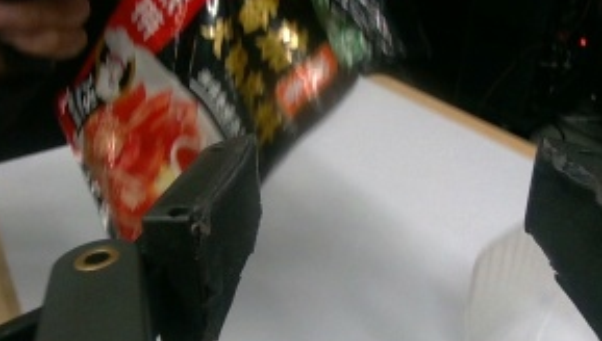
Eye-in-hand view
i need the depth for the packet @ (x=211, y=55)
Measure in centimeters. The packet @ (x=211, y=55) sits 22.6 centimeters from the camera.
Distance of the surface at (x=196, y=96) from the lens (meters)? The estimated depth of the surface at (x=196, y=96) from the camera is 0.233 meters.
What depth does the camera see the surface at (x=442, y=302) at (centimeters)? The surface at (x=442, y=302) is at a depth of 34.7 centimeters.
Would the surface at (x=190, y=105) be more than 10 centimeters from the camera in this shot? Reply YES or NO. YES
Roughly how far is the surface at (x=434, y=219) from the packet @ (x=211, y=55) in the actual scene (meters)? Going straight from the surface at (x=434, y=219) to the packet @ (x=211, y=55) covers 0.287 meters.
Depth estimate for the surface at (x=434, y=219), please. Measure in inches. From the viewpoint of this photo, the surface at (x=434, y=219) is 16.9 inches away.
